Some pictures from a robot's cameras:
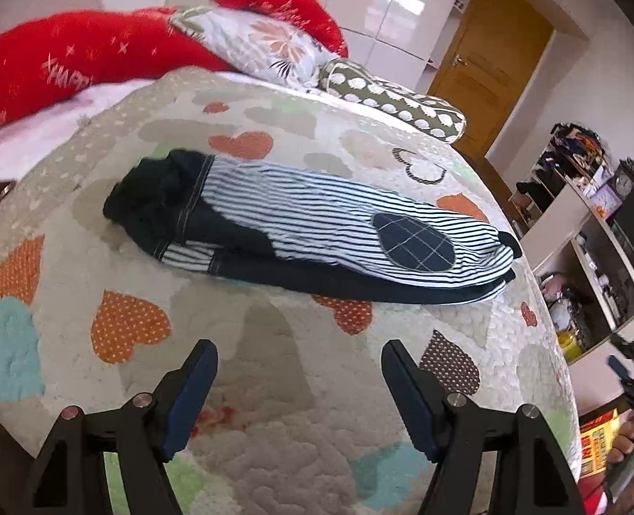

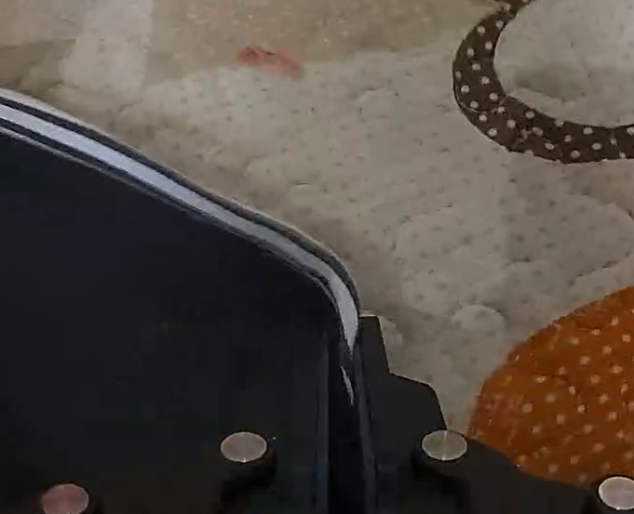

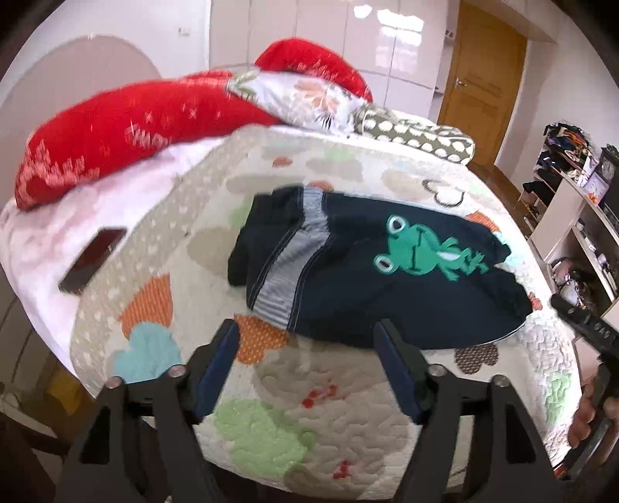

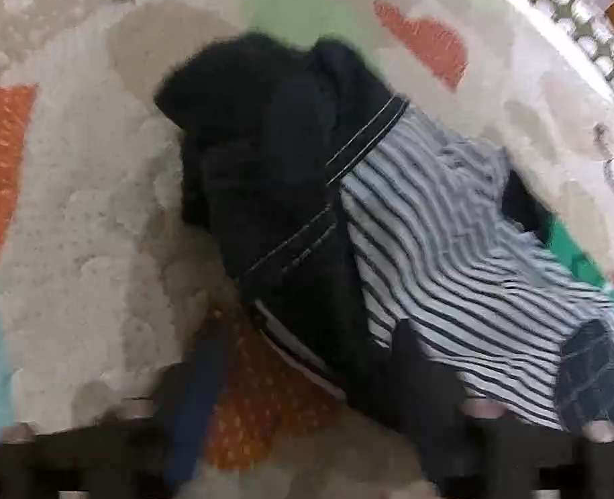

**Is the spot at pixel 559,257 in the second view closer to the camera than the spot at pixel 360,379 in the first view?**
Yes

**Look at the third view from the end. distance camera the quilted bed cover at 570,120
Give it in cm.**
13.2

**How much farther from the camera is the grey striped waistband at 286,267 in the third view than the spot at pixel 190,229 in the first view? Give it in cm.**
6.7

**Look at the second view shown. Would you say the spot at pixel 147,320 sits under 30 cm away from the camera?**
Yes

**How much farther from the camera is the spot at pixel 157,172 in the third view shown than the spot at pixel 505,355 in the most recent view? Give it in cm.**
30.1

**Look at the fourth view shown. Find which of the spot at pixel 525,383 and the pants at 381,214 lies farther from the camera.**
spot at pixel 525,383

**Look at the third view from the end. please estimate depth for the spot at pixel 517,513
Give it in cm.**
6.6

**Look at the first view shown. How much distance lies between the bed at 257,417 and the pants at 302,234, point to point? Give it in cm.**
14.6

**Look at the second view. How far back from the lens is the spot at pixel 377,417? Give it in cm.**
8.7

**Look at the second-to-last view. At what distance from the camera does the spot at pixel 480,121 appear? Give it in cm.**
189.8

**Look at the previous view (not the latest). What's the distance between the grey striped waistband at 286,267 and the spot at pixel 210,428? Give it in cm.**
18.5

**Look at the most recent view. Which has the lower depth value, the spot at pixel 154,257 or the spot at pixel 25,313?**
spot at pixel 25,313

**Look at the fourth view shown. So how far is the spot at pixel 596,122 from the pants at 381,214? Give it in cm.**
43.1

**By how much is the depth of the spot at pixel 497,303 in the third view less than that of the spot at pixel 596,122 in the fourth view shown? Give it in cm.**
14.1

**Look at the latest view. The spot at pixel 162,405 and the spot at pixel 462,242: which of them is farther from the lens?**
spot at pixel 462,242

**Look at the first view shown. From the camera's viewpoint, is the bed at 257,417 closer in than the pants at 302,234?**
Yes

